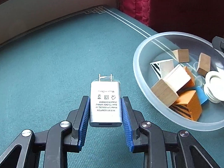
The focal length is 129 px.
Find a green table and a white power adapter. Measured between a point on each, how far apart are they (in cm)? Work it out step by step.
Green table: pixel (31, 71), depth ≈ 26.0 cm
White power adapter: pixel (106, 104), depth ≈ 11.1 cm
Gap across the image ≈ 17.0 cm
Depth gap = 26.0 - 11.1 = 14.9 cm
Straight-line distance = √(gap across the image² + depth gap²) = √(17.0² + 14.9²) = 22.6 cm
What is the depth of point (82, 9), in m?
0.493
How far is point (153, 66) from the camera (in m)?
0.232
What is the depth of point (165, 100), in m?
0.159
